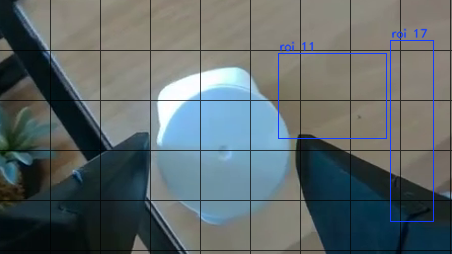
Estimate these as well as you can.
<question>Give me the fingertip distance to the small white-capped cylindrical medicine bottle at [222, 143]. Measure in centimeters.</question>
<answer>Approximately 1.5 centimeters.</answer>
